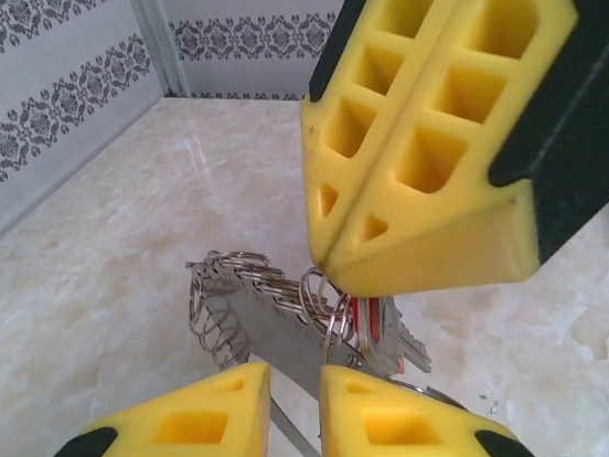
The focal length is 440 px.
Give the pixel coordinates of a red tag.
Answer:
(373, 320)

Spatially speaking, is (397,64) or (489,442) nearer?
(489,442)

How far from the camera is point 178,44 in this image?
0.788m

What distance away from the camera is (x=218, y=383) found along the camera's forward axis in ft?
0.264

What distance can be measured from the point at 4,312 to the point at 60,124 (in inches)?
12.58

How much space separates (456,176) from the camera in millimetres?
70

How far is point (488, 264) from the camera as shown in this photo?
0.262 ft

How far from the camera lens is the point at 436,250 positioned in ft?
0.247

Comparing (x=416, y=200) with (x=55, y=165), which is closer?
(x=416, y=200)

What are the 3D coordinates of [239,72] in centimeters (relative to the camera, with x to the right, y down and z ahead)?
(-11.7, -28.4, 78.4)

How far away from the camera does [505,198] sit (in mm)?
64

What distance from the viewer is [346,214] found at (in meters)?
0.083

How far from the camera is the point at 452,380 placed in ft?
1.046

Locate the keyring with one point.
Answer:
[267, 286]

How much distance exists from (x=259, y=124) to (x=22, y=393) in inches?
17.74

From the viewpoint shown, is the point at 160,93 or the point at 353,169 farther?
the point at 160,93

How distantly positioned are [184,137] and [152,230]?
21.0 centimetres

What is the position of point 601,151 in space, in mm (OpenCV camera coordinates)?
(51, -13, 75)

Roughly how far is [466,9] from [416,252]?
0.136 feet
